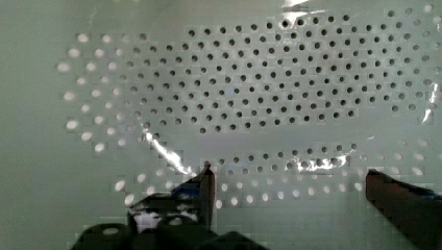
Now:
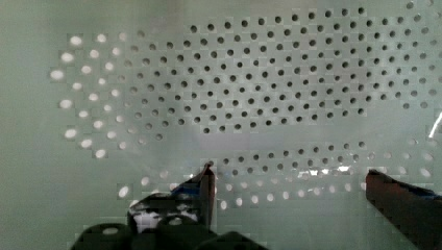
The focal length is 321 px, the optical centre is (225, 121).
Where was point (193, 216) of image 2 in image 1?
on the gripper
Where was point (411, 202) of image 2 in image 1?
on the gripper
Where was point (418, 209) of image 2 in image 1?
on the gripper
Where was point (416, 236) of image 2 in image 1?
on the gripper
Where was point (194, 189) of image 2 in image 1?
on the gripper
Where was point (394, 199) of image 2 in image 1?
on the gripper
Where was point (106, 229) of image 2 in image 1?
on the gripper
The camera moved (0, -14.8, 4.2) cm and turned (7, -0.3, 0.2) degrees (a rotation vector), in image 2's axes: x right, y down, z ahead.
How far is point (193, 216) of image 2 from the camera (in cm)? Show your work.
Match in image 1: it moves with the camera, so can't triangulate
Depth ≈ 10.9 cm
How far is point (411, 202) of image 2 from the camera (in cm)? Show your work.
Match in image 1: it moves with the camera, so can't triangulate
Depth ≈ 13.2 cm
